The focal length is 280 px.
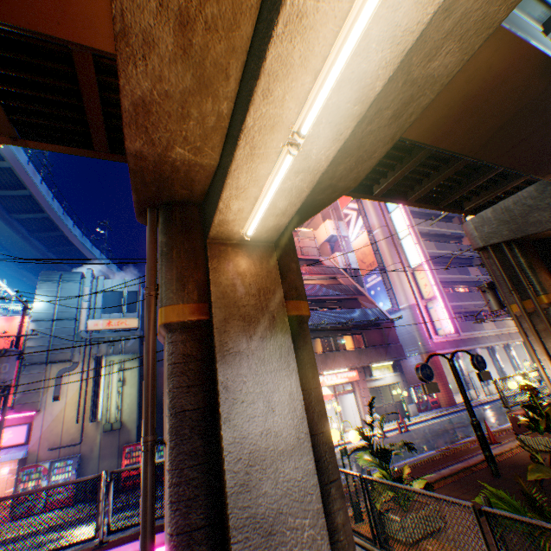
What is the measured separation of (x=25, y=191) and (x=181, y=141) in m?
31.8

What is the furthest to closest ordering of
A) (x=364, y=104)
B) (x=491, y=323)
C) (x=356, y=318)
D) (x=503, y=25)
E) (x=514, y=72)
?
(x=491, y=323) → (x=356, y=318) → (x=514, y=72) → (x=503, y=25) → (x=364, y=104)

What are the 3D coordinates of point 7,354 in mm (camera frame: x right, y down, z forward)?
(-12280, 3596, 12711)

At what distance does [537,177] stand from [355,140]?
27.9ft

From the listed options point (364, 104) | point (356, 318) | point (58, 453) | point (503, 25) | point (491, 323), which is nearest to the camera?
point (364, 104)

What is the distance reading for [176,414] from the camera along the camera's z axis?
4626 millimetres

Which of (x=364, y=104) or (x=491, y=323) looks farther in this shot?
(x=491, y=323)

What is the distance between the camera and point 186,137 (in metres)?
4.22

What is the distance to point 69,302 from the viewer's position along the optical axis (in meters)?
17.5

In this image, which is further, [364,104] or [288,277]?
[288,277]

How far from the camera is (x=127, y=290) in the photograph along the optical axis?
1938 centimetres

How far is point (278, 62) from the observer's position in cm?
291

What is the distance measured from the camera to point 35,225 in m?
30.8

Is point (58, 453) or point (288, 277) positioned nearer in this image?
point (288, 277)

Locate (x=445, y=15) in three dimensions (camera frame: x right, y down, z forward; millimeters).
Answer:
(2029, -3116, 3300)

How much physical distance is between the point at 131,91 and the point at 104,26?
0.93 meters

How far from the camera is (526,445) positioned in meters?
4.34

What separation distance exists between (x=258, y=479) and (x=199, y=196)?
532 centimetres

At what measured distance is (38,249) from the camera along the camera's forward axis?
109 ft

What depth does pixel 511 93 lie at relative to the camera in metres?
5.44

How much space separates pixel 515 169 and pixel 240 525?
10468 millimetres

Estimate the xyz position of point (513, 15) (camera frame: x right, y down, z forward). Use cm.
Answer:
(462, -506, 535)

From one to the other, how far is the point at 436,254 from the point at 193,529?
111ft
